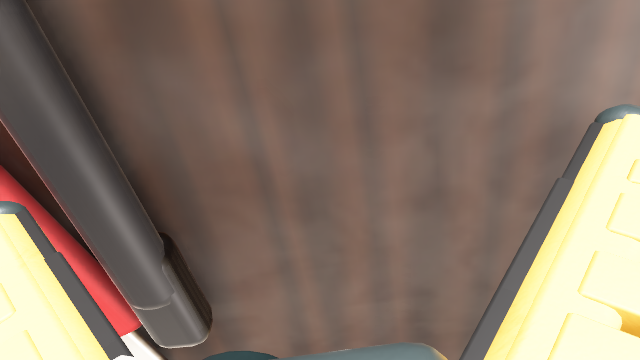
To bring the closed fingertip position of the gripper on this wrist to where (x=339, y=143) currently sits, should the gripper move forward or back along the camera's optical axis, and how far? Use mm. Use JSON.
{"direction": "forward", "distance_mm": 30}

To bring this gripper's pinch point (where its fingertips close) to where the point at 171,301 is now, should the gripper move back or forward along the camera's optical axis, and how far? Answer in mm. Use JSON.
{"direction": "forward", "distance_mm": 47}

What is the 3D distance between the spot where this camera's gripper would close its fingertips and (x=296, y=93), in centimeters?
3.3

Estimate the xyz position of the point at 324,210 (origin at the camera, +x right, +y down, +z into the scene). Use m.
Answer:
(0.001, 0.009, 0.177)

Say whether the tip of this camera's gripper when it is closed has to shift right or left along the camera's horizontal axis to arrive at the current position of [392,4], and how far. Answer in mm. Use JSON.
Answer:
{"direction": "right", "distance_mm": 18}

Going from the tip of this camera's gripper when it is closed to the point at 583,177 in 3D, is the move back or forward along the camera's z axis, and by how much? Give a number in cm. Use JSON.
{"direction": "back", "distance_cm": 2.7}

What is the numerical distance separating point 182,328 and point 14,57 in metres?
0.10

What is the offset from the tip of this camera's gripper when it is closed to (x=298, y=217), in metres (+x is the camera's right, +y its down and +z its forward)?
(-0.004, 0.005, 0.048)

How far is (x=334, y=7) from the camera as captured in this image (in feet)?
0.44

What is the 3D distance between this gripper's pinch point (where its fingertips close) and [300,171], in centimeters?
3.7

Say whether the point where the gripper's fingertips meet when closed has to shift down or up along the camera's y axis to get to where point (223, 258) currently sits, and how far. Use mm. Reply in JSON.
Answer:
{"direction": "down", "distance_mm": 19}

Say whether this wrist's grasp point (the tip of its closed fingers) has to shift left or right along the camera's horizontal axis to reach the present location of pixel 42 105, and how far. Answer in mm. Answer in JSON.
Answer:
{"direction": "left", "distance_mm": 58}

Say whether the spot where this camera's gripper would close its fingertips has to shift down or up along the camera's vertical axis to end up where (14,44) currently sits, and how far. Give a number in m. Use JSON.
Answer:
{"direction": "up", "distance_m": 0.033}

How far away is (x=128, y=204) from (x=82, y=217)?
0.01 metres

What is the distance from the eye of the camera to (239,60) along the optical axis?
0.465ft

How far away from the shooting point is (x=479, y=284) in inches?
8.05

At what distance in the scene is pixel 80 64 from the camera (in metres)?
0.14

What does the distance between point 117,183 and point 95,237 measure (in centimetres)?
1.7

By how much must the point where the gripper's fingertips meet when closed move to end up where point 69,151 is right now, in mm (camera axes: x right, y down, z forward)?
(-55, -12, 7)

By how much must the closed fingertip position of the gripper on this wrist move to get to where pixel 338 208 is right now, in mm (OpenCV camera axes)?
(7, 3, 46)
